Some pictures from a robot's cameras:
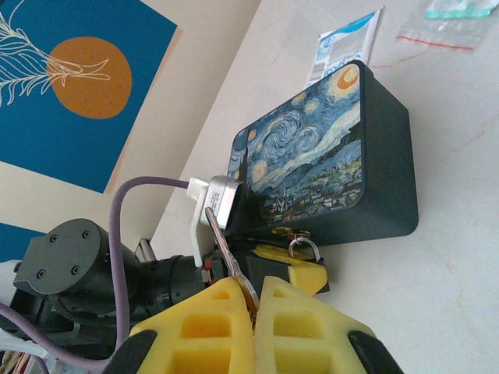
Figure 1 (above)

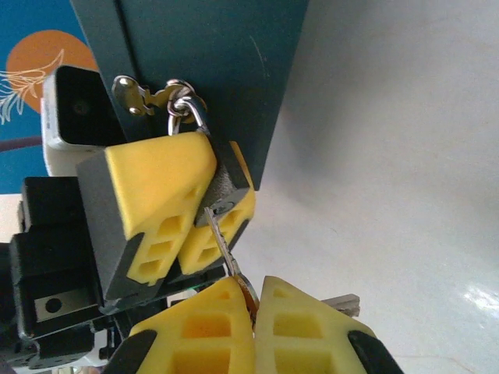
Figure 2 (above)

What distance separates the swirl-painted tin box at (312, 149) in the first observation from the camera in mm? 242 millimeters
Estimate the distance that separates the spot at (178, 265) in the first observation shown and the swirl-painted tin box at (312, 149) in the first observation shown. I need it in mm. 147 millimeters
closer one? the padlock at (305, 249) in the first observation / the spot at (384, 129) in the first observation the spot at (384, 129) in the first observation
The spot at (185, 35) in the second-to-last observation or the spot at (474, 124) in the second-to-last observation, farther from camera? the spot at (185, 35) in the second-to-last observation
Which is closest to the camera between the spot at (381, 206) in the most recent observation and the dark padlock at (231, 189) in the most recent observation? the dark padlock at (231, 189) in the most recent observation
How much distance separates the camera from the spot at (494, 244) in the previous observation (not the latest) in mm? 191 millimeters
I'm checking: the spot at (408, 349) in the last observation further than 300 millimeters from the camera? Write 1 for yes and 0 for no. 0
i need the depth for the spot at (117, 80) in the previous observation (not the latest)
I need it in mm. 650 millimeters
